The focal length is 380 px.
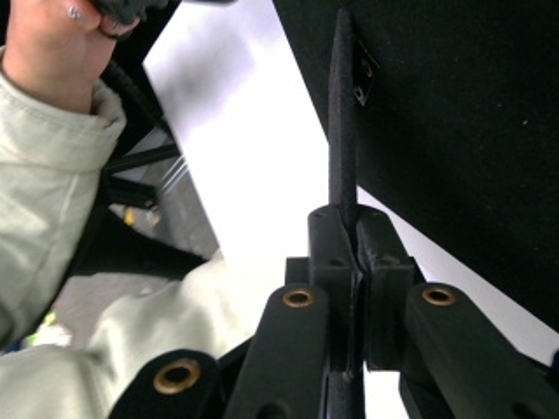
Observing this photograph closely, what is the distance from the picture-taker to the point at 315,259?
8.0cm

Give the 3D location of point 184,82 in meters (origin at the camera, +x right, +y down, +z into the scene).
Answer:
(-0.090, -0.122, 0.372)

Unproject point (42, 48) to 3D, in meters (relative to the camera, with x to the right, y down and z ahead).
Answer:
(-0.169, -0.116, 0.287)

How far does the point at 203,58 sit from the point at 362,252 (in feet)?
1.059

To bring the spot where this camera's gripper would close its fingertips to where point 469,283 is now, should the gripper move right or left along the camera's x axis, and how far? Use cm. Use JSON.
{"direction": "right", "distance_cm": 7.8}

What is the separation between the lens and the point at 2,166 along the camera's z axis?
1.185 feet

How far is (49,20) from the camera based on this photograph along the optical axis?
0.853 feet

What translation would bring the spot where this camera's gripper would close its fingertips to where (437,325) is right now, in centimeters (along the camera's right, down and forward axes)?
(0.8, 1.3, -5.0)

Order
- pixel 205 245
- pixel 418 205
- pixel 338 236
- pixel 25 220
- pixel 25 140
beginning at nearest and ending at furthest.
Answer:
pixel 338 236 < pixel 418 205 < pixel 25 140 < pixel 25 220 < pixel 205 245

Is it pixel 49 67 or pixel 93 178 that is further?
pixel 93 178

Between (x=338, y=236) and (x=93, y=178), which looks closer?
(x=338, y=236)

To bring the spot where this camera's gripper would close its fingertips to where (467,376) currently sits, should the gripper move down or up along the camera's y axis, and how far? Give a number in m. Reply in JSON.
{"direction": "down", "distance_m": 0.017}

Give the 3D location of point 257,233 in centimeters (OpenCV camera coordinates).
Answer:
(-1.5, 1.7, 28.2)

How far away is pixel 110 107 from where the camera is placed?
38.3 cm

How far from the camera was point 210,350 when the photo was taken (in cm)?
34.0

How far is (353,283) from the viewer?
0.078 m

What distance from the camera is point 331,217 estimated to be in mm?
101

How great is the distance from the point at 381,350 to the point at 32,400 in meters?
0.339

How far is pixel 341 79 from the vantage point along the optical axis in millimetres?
126

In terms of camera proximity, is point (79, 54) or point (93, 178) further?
point (93, 178)

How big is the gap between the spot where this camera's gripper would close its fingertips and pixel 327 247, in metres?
0.028

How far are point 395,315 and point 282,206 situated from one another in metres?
0.196

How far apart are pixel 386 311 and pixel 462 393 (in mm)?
28

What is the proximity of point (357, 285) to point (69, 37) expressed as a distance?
0.288 meters

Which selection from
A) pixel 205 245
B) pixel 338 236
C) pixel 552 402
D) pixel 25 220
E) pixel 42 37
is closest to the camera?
pixel 552 402

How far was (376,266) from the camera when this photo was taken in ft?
0.250

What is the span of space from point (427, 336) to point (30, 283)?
450 millimetres
